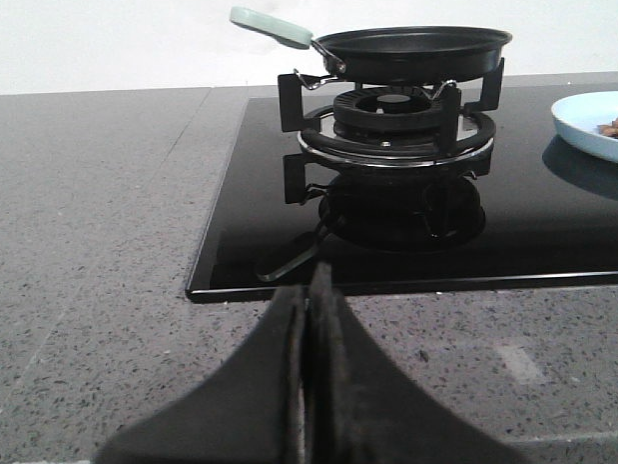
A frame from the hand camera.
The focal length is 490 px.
Input: How far into the scene is the spot at pixel column 604, row 287, counting from the camera? Report lengths in millimeters. Roughly is fine. Just the number.
Output: 246
Input: Tell me how far into the scene the spot at pixel column 532, row 12 sits, measured from the camera. Report lengths in millimeters. Roughly is fine. Just the number.
Output: 662
Input: Can you tell how far the pale handle near column 271, row 23 is from the camera? Report lengths in millimeters. Roughly is fine. Just the number.
Output: 352
Input: From the camera's point of view, how much farther is the spot at pixel column 609, row 76 than the spot at pixel column 74, row 205? Report lengths in millimeters. Roughly is fine. Just the number.
Output: 324
Input: How far from the camera would you say the spot at pixel column 314, row 317 is? Report lengths in millimeters. Roughly is fine. Just the number.
Output: 111
